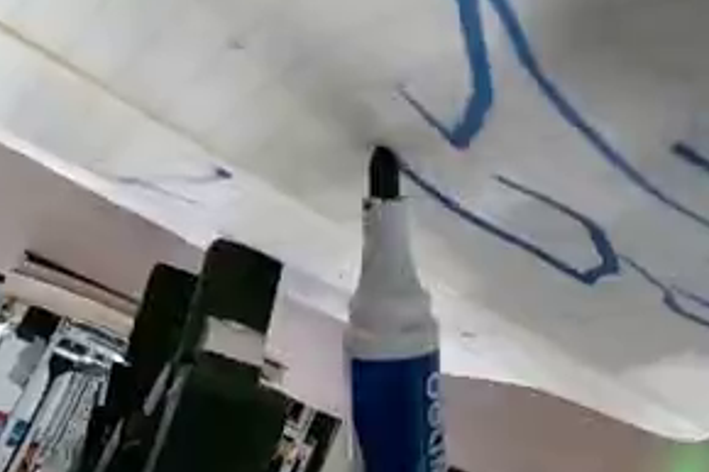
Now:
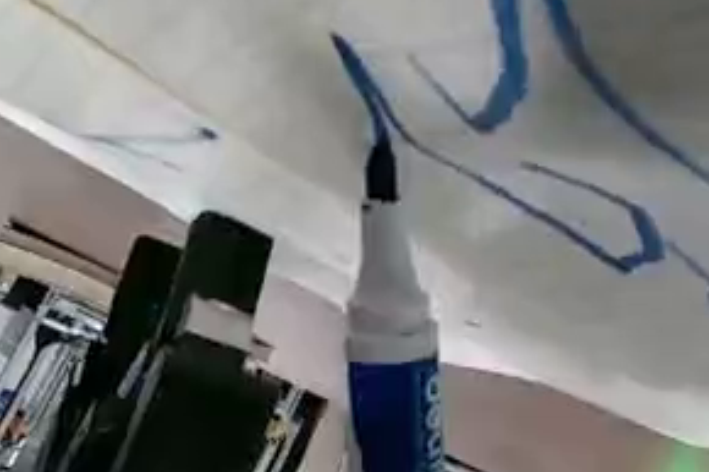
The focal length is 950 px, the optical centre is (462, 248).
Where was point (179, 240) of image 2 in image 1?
[195, 267]
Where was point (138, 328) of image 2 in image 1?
[160, 349]
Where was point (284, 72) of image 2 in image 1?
[290, 119]
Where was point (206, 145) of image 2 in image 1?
[222, 183]
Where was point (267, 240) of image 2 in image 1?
[277, 265]
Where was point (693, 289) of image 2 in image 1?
[648, 295]
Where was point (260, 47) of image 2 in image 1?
[269, 99]
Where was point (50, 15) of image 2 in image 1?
[85, 74]
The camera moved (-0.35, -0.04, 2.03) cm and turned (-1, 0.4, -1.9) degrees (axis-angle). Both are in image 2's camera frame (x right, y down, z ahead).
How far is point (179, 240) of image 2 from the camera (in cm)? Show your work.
In image 1: (195, 267)
Lens distortion: small
With the camera's turn undone = (195, 267) rotated by (1, -0.4, 1.9) degrees = (188, 241)
Shift in x = 188 - 179 = 9 px, too small to triangulate
Estimated depth ≈ 38.6 cm
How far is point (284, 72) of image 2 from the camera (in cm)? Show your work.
In image 1: (290, 119)
Lens distortion: small
With the camera's turn undone = (290, 119) rotated by (1, -0.4, 1.9) degrees = (287, 96)
Shift in y = 96 - 72 = 24 px
Pixels from centre = 96 - 248 = -152 px
Depth = (focal length * move down - pixels from centre * move ahead) / shift = (950 * (-0.04) - (-152) * 2.03) / 24 = (-38 - (-308.56)) / 24 = 270.56 / 24 = 11.3 cm
